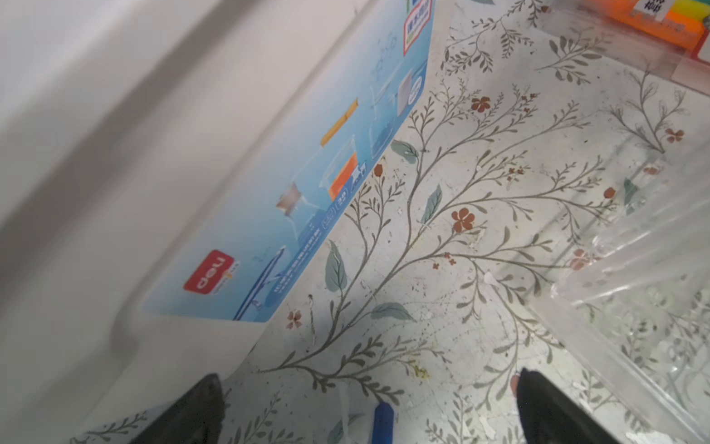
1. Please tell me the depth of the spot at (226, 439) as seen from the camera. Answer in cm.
Somewhere near 18.3 cm.
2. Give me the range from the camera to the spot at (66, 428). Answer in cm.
Approximately 9.6 cm.
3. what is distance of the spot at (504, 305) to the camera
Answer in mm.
179 mm or so.
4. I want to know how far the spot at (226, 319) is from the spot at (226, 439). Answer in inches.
Around 3.5 in, point to point.
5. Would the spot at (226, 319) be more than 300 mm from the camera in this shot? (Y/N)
N.
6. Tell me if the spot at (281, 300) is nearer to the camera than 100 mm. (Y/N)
N.
